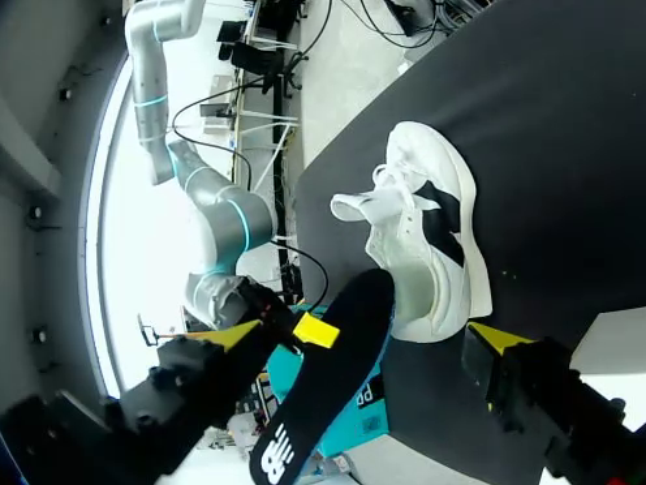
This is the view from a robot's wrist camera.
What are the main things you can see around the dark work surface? A white shoe, a black insole, a teal box, a robot arm and grippers
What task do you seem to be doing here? You seem to be putting an insole into a shoe or taking it out.
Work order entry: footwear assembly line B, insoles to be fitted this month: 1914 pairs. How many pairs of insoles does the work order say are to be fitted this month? 1914 pairs
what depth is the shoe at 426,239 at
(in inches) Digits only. 10.8
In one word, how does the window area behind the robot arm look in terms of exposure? Overexposed
